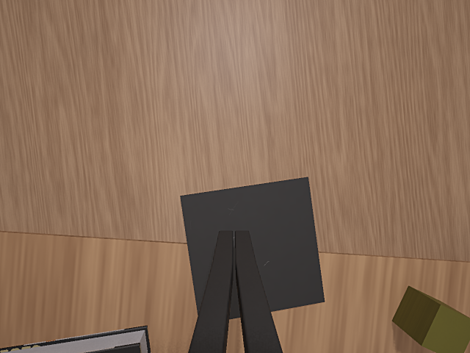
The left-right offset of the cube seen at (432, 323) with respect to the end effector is 0.11 m to the right.
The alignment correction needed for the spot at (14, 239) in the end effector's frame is 0.12 m to the left and 0.01 m down.
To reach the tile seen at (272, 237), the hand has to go right.
